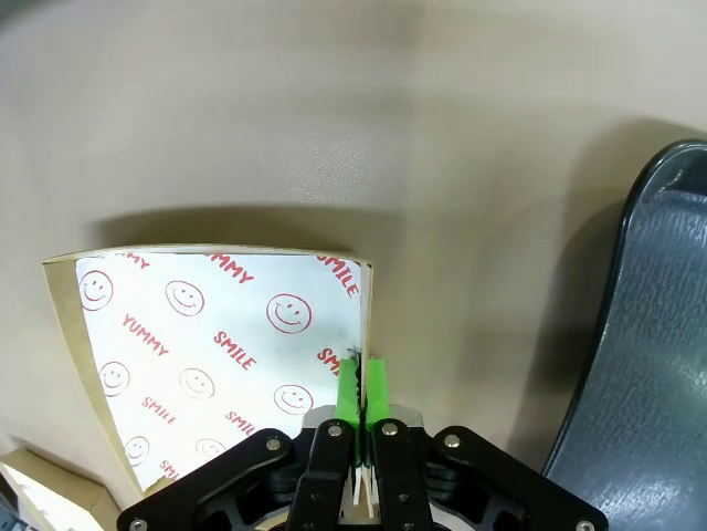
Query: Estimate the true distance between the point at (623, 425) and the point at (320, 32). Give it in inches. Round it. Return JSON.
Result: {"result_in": 8}
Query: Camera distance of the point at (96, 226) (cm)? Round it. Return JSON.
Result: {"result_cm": 14}
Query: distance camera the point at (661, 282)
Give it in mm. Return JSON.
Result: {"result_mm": 125}
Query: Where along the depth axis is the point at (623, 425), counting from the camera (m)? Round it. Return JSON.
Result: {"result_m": 0.15}
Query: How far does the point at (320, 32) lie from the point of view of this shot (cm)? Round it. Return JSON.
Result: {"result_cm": 11}
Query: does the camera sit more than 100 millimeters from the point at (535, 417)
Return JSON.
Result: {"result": true}
